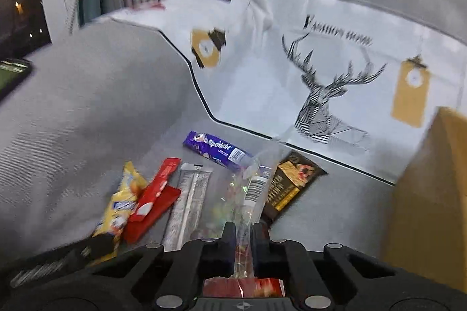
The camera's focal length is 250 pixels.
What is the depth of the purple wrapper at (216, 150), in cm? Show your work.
Actual size: about 3.0 cm
Edge pixels: (212, 161), (222, 139)
Size in the image = sqrt((222 - 212)^2 + (161 - 139)^2) = 24 px
Distance from the camera = focal length * actual size / size in the image = 250 * 3.0 / 24 = 31.2 cm
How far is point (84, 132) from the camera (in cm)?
19.4
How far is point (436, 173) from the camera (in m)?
0.18
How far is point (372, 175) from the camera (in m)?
0.32
